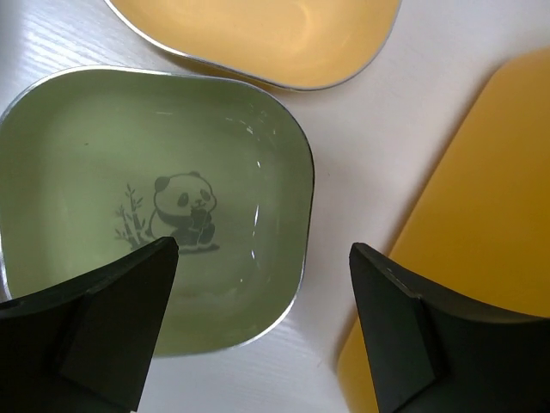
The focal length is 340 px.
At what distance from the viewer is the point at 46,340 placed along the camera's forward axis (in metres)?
0.066

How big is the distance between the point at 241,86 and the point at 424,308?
122 mm

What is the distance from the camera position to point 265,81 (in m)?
0.159

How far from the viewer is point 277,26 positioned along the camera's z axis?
0.179 meters

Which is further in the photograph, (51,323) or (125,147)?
(125,147)

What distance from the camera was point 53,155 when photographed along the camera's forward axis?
169mm

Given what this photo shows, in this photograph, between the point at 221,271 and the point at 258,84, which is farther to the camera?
the point at 221,271

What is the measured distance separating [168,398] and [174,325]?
0.220ft

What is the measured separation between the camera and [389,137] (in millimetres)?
217

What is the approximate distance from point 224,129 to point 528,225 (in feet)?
0.505

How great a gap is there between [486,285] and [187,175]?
6.28 inches

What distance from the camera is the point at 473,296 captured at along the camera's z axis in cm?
15.6

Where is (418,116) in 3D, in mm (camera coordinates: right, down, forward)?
(94, -60, 218)

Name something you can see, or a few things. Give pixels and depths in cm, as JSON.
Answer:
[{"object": "green plate", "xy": [129, 172], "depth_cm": 18.1}]

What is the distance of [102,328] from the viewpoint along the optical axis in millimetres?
88

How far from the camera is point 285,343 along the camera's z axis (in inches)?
9.35

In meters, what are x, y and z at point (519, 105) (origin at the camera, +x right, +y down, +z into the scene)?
(0.128, -0.055, 0.175)
